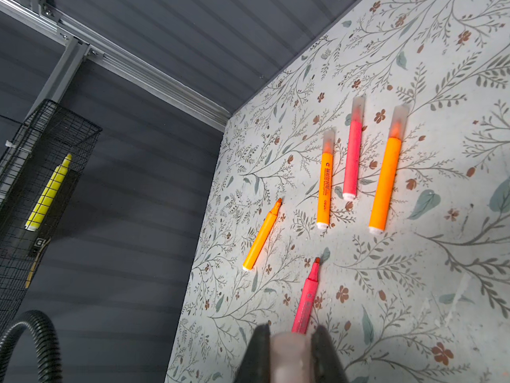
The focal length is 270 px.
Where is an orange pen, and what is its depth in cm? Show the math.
Position in the image: (377, 226)
Opposite edges: (375, 234), (401, 106)
Size in pixels = sqrt((401 - 375)^2 + (234 - 106)^2) = 131 px
Actual size ≈ 13.6 cm
Distance = focal length * actual size / size in pixels = 270 * 13.6 / 131 = 28.0 cm
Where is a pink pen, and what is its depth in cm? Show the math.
Position in the image: (358, 104)
Opposite edges: (348, 200), (358, 96)
Size in pixels = sqrt((358 - 348)^2 + (200 - 96)^2) = 104 px
Actual size ≈ 13.5 cm
Distance = focal length * actual size / size in pixels = 270 * 13.5 / 104 = 35.0 cm
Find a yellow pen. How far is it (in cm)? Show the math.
Position in the image: (326, 172)
Opposite edges: (322, 229), (329, 129)
Size in pixels = sqrt((329 - 322)^2 + (229 - 129)^2) = 100 px
Actual size ≈ 13.7 cm
Distance = focal length * actual size / size in pixels = 270 * 13.7 / 100 = 37.0 cm
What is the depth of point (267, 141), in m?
0.545
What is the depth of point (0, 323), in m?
0.456
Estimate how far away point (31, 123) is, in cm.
52.2
